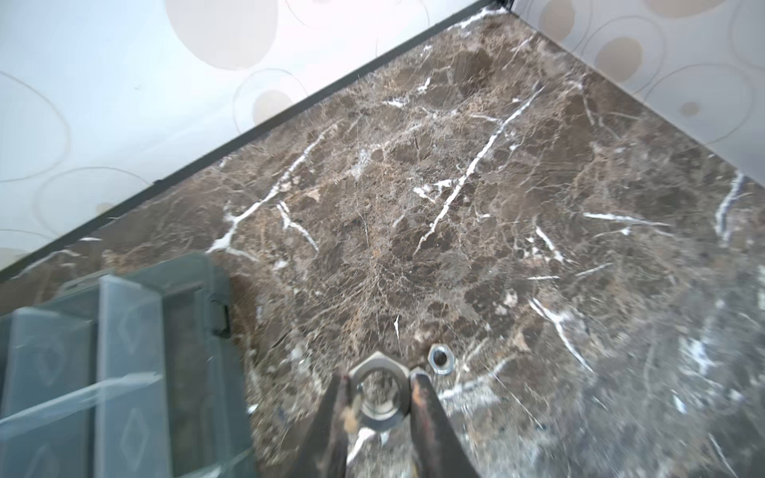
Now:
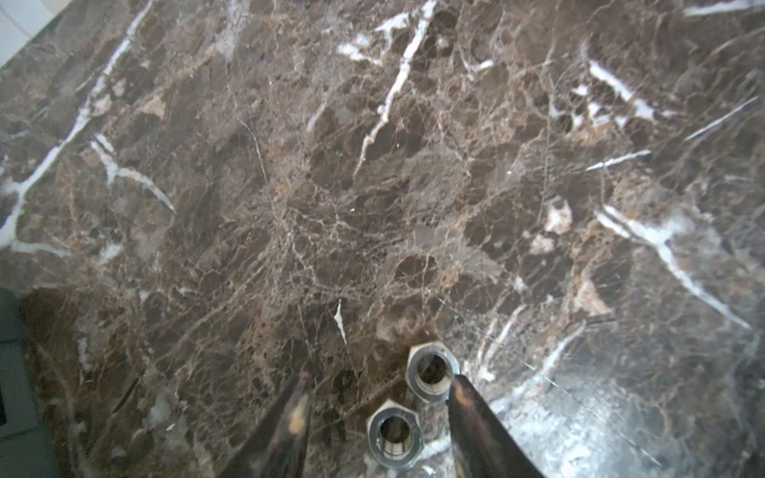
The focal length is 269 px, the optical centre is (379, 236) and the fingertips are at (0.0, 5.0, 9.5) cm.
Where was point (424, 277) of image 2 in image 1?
[441, 313]
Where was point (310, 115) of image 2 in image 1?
[395, 219]
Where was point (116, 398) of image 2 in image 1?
[274, 340]
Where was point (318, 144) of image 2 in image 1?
[397, 234]
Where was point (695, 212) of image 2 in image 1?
[575, 311]
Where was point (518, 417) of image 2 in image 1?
[478, 392]
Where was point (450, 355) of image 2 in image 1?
[450, 353]
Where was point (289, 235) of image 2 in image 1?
[376, 277]
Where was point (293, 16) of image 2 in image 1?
[392, 166]
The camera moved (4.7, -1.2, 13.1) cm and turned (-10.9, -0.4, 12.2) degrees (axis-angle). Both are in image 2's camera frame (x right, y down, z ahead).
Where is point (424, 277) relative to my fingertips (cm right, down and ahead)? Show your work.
Same point in image 1: (441, 313)
Lens distortion: small, but non-square pixels can throw off triangulation
Depth by eye ≈ 12.4 cm
Right of the camera = (x - centre x) · depth / focal length = (424 - 379) · 12.4 / 269 = 2.1 cm
Down from the camera = (y - centre y) · depth / focal length = (277 - 236) · 12.4 / 269 = 1.9 cm
Offset = (right, down, depth) - fingertips = (2.1, 1.9, 12.4) - (0.0, 5.0, 9.5) = (2.1, -3.1, 2.9) cm
Between the fingers? no
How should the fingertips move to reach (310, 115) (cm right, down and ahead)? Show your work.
Same point in image 1: (395, 219)
Lens distortion: small
Corrected for the turn = (395, 219) rotated by (10.9, 0.4, -12.2) degrees = (388, 163)
Disparity in x = 388 - 310 = 78 px
Pixels from centre = 388 - 379 = 9 px
Depth = (focal length · move right - pixels from centre · move ahead) / disparity = (269 · 4.7 - 9 · 13.1) / 78 = (1264.3 - 117.9) / 78 = 1146.4 / 78 = 14.7 cm
Right of the camera ≈ -3.8 cm
Down from the camera ≈ -6.2 cm
Offset = (right, down, depth) - fingertips = (-3.8, -6.2, 14.7) - (0.0, 5.0, 9.5) = (-3.8, -11.2, 5.2) cm
Between the fingers? no
